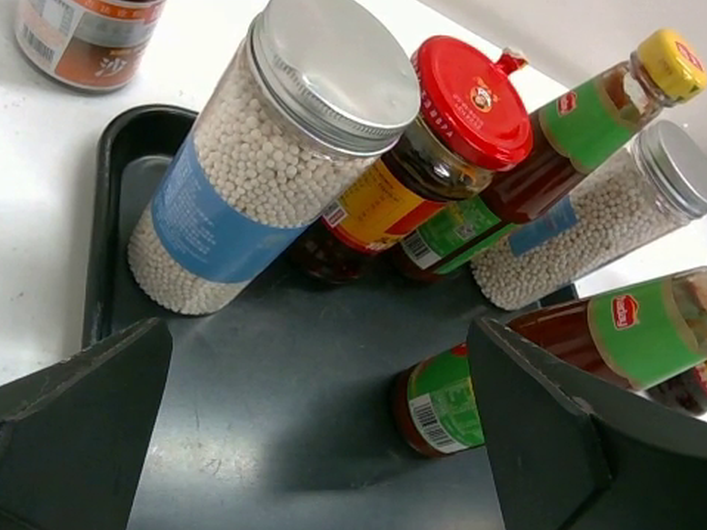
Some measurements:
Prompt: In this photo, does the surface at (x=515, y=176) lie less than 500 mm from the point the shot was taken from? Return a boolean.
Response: true

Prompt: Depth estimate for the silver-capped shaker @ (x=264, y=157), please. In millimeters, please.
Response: approx. 181 mm

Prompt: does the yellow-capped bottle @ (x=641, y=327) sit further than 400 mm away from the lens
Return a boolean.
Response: false

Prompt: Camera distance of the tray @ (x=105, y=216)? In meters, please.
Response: approx. 0.246 m

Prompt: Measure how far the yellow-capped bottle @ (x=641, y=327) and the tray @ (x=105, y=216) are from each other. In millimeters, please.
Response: approx. 222 mm

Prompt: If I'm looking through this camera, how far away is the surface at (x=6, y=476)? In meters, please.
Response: approx. 0.076 m

